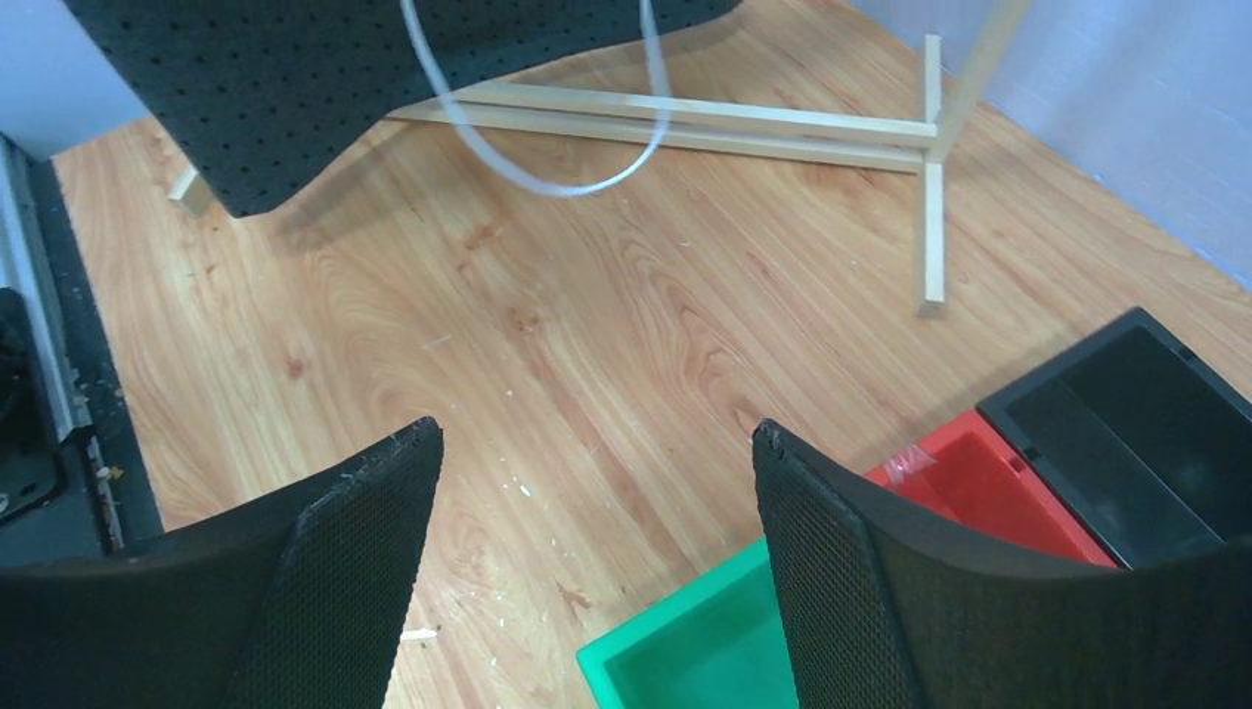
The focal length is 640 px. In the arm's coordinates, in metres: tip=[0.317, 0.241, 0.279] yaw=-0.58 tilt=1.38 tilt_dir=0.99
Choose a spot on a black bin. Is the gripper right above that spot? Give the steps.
Black bin: pixel (1124, 420)
Going straight down, the gripper lands at: (625, 601)
Offset right in the image ≈ 0.308 m
Offset up in the image ≈ 0.098 m
Image right, in the arm's axes = (cos(yaw), sin(yaw)) = (cos(-0.58), sin(-0.58)) = (0.836, -0.548)
Image up, in the arm's axes = (-sin(yaw), cos(yaw)) = (0.548, 0.836)
Move = offset right · image right + offset up · image up = 0.308 · (0.836, -0.548) + 0.098 · (0.548, 0.836) = (0.311, -0.087) m
Goal = tip + move = (0.317, 0.241) + (0.311, -0.087) = (0.628, 0.154) m
Length of the move = √(0.311² + (-0.087)²) = 0.323 m
Lined up (within 0.02 m)? 0.323 ≥ 0.02, so no
